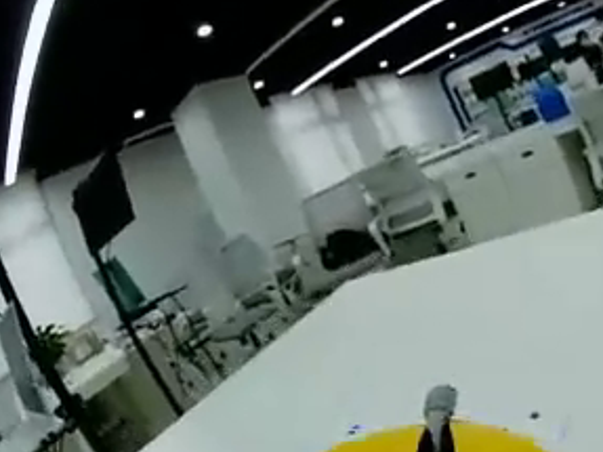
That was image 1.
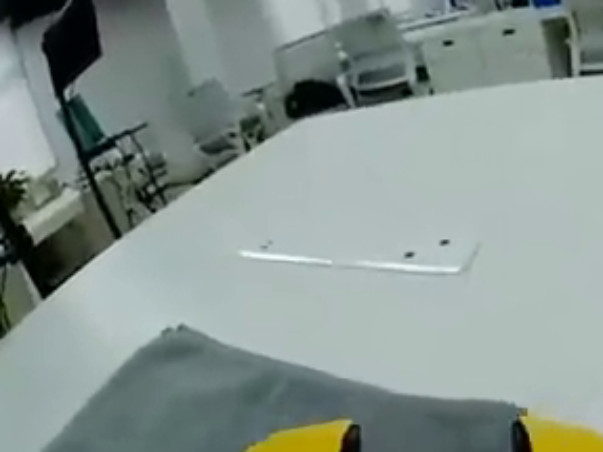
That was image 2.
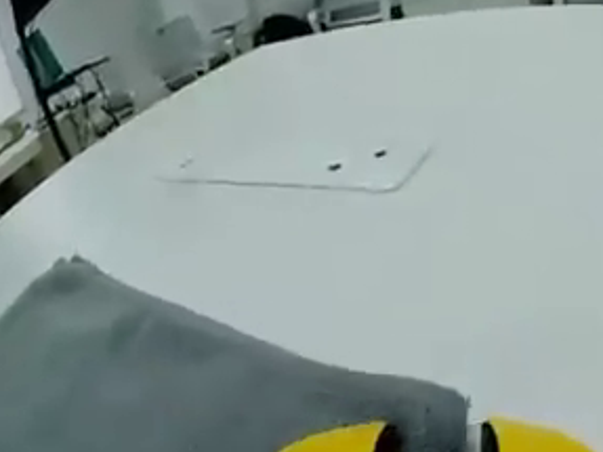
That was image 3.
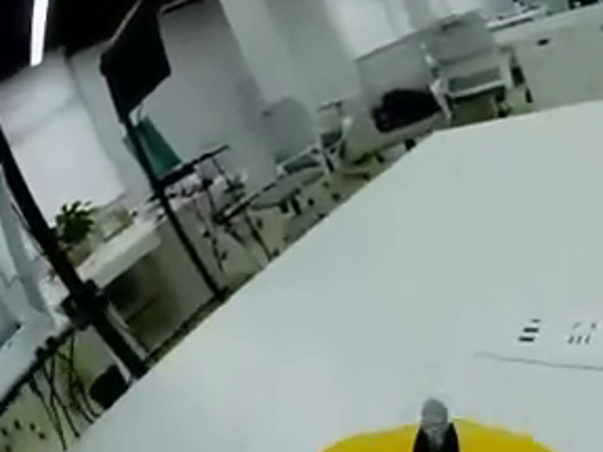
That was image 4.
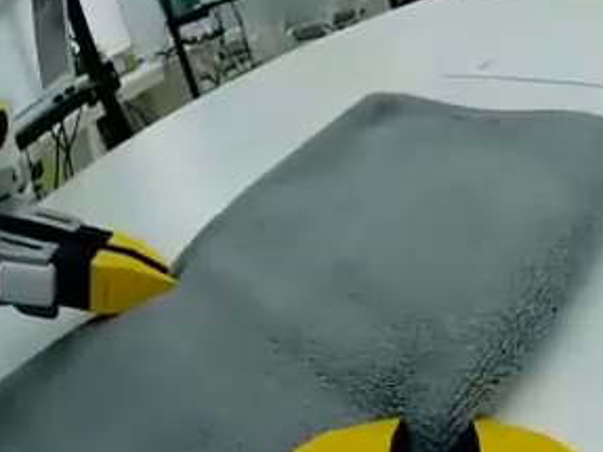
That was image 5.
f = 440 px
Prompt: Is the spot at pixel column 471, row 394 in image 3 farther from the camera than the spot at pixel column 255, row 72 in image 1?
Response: no

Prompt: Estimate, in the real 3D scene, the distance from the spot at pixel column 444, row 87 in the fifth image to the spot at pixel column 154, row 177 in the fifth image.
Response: 0.30 m

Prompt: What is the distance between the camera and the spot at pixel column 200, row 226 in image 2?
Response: 0.72 m

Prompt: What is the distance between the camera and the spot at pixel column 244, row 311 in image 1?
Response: 3.40 m

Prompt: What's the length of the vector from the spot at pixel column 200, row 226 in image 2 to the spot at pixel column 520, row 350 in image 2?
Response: 0.58 m

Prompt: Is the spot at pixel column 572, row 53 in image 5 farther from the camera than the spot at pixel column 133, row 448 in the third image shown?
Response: yes

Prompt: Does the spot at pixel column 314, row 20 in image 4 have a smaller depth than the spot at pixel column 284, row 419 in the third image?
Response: no

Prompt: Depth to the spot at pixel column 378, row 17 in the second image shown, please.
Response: 2.65 m

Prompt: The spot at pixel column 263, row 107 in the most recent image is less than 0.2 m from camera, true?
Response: no

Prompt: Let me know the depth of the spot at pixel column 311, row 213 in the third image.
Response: 0.28 m

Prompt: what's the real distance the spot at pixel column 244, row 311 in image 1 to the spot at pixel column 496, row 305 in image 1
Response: 2.92 m

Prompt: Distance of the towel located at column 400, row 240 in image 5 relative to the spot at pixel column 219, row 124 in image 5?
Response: 0.39 m

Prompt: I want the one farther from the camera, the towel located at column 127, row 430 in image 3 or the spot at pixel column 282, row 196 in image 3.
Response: the spot at pixel column 282, row 196 in image 3

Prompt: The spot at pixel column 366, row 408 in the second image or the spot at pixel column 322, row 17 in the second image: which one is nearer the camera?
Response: the spot at pixel column 366, row 408 in the second image

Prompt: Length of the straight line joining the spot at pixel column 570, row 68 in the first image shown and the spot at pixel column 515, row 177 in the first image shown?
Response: 1.17 m

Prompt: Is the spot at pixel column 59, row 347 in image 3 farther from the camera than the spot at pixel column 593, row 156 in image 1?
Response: no

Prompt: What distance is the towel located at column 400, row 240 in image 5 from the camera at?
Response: 0.17 m

